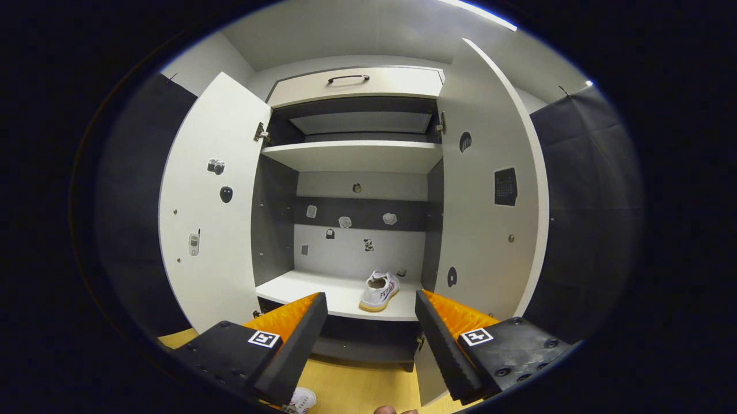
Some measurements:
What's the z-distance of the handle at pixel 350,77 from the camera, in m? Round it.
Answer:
0.38 m.
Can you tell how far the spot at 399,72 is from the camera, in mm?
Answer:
377 mm.
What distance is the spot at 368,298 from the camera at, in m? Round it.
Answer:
0.40 m.
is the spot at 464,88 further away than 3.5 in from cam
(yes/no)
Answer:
Yes.
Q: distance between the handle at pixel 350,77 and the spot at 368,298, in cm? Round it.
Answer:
66 cm.
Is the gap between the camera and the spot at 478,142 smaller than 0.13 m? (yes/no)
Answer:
No.
